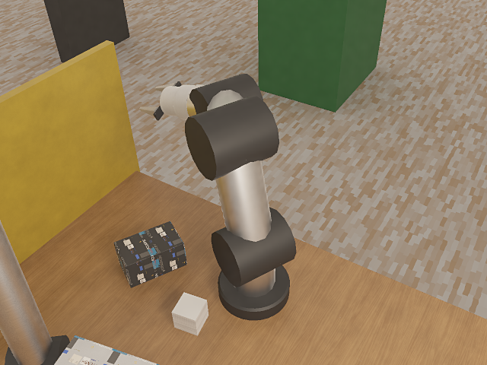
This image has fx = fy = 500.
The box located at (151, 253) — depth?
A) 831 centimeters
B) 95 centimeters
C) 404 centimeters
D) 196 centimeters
B) 95 centimeters
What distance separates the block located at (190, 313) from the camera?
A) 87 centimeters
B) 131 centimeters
A) 87 centimeters
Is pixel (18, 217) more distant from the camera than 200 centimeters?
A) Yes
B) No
B) No
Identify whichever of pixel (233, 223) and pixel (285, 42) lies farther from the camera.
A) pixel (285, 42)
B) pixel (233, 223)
A) pixel (285, 42)
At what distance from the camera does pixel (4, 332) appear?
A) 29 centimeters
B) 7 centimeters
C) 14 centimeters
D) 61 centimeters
D) 61 centimeters
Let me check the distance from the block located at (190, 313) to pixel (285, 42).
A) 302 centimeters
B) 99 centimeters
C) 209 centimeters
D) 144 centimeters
C) 209 centimeters
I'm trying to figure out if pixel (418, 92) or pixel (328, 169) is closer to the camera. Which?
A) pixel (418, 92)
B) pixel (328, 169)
B) pixel (328, 169)
